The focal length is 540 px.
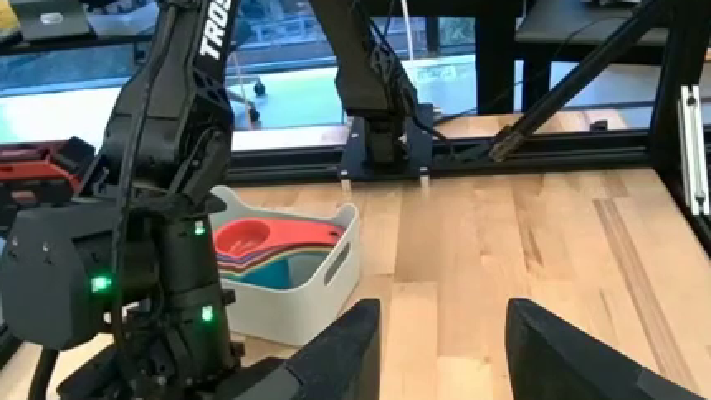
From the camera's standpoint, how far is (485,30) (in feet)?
3.245

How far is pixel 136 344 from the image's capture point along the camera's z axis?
13.09 inches

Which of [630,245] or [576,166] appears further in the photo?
[576,166]

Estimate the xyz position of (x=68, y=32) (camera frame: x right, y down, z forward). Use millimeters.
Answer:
(-971, -568, 1905)

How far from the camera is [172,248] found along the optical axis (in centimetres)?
34.1

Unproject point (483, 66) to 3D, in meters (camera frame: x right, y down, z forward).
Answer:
(0.248, -0.256, 1.029)

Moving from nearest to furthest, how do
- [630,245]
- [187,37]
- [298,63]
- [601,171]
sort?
[187,37] → [630,245] → [601,171] → [298,63]

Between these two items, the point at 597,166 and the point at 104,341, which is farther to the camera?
the point at 597,166

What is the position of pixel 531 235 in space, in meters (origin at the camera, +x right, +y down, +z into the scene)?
(0.201, 0.041, 0.596)

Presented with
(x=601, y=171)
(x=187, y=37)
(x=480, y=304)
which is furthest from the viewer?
(x=601, y=171)

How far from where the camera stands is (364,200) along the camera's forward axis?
0.701 m

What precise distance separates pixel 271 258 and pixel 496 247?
0.246m

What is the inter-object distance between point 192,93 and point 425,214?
369 millimetres

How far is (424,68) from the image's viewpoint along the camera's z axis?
10.381ft

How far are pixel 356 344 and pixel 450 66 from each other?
126.43 inches

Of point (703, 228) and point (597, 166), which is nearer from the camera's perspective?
point (703, 228)

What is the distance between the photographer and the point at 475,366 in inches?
18.11

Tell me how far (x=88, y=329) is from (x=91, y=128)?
3.171 m

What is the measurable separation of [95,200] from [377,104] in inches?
15.48

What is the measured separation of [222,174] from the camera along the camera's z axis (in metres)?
0.366

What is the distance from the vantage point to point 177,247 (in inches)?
13.48

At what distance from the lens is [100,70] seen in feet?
11.666

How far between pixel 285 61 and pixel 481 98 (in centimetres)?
249.6
